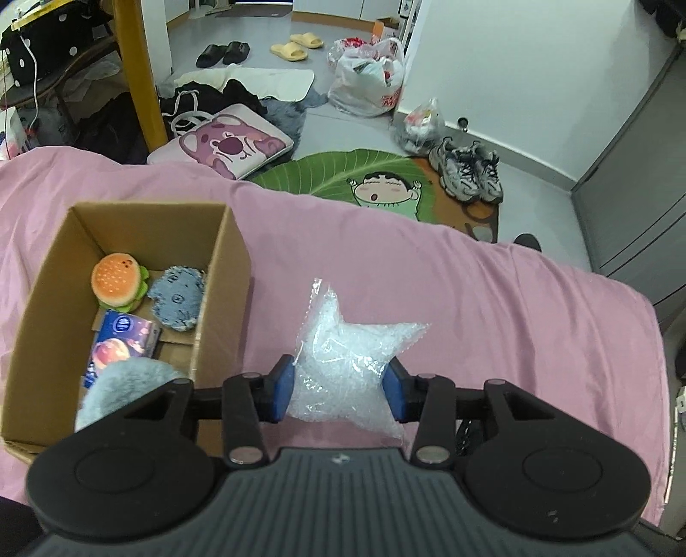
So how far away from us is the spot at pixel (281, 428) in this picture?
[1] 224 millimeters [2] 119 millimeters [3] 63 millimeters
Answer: 1
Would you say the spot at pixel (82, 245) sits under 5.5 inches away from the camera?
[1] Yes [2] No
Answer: 2
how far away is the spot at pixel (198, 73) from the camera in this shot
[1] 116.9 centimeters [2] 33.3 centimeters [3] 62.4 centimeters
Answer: 1
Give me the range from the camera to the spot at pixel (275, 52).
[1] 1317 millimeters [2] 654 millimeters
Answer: 1
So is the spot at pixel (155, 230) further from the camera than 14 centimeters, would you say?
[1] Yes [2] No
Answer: 1
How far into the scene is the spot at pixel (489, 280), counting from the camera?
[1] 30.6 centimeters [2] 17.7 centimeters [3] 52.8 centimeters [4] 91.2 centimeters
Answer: 1
